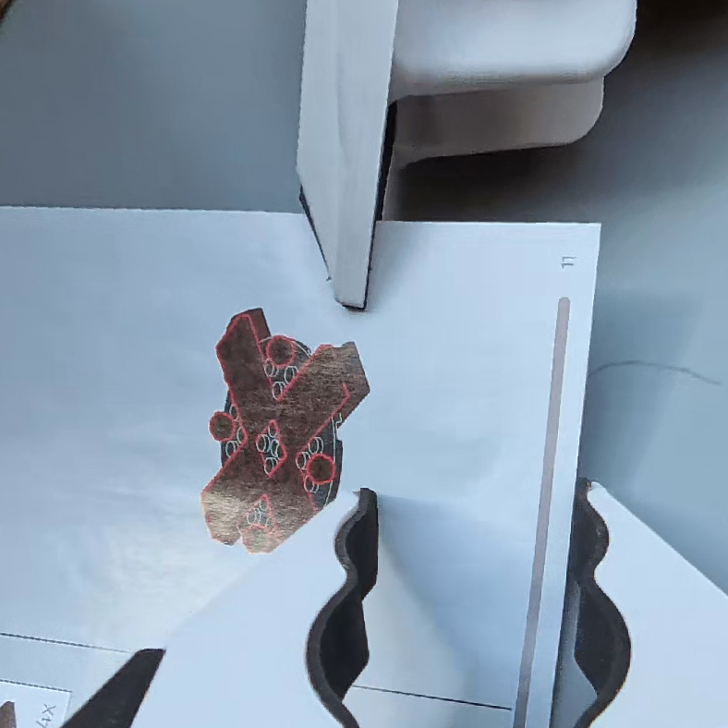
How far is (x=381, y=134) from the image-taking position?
150 millimetres

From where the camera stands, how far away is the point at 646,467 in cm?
15.1

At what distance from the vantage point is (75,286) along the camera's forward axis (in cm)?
18.9

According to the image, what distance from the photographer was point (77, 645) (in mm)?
169

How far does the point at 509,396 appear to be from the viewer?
0.491ft

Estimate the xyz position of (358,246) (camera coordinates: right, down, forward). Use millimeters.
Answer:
(1, -20, 155)

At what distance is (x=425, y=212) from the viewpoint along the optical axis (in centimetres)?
19.9

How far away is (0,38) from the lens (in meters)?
0.268

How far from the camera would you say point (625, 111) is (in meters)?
0.195

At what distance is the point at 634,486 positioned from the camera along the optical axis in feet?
0.493
